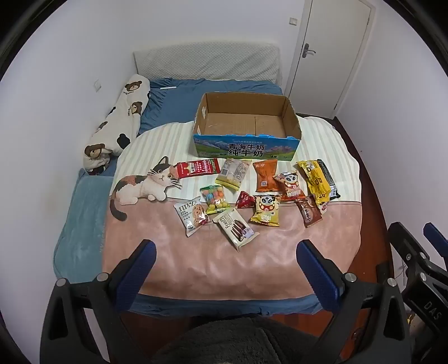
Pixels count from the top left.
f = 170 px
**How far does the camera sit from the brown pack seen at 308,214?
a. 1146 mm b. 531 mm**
b

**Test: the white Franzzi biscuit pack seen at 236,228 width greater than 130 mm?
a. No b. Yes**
a

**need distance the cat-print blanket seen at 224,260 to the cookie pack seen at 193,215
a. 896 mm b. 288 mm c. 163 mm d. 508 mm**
c

